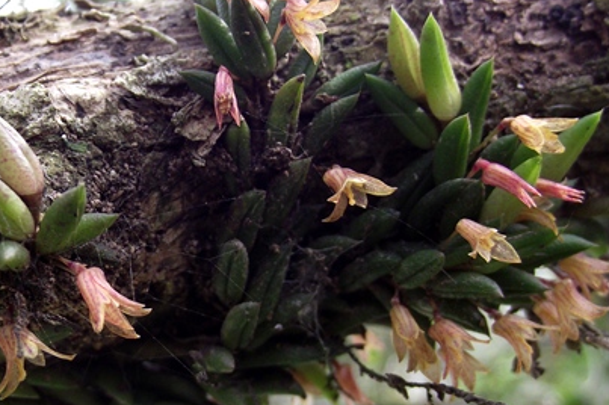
### Please estimate the real-world length of the orange flower @ x=106, y=301, taking its longest visible dimension. I need it in metres. Format: JSON
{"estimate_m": 0.012}

